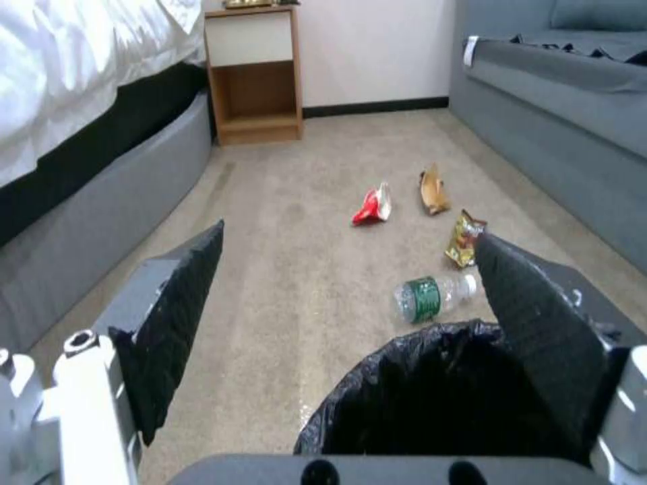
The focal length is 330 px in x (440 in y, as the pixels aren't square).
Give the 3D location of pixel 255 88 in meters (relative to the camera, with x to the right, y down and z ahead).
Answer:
(-0.361, -0.605, 1.722)

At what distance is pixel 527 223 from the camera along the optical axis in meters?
0.910

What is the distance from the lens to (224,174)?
4.269 feet

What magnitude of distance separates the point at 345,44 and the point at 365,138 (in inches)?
18.81

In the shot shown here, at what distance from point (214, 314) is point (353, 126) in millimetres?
1193

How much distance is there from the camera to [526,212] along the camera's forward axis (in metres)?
0.958

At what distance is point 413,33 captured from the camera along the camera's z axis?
172.6cm

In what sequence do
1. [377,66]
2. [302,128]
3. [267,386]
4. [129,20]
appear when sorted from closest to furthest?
[267,386]
[129,20]
[302,128]
[377,66]

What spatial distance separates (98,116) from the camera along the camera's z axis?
2.553 ft

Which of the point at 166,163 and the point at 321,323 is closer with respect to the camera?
the point at 321,323

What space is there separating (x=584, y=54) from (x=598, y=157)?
0.217 meters

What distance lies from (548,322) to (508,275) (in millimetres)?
19

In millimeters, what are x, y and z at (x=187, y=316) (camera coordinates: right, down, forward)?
(-48, 20, 114)

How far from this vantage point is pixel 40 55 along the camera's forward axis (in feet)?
1.866

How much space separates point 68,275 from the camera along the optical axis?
721 mm

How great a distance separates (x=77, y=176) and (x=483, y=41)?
1438 millimetres

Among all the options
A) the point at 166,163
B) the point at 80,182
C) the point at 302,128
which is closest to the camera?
the point at 80,182

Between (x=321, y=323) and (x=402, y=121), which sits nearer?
(x=321, y=323)

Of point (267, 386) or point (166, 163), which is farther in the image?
point (166, 163)

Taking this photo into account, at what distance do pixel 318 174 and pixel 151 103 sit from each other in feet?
1.922

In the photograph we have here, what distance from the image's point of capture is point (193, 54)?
1388 millimetres

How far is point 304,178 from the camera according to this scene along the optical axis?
4.018ft

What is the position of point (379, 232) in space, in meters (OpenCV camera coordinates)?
(0.156, -0.019, 0.916)
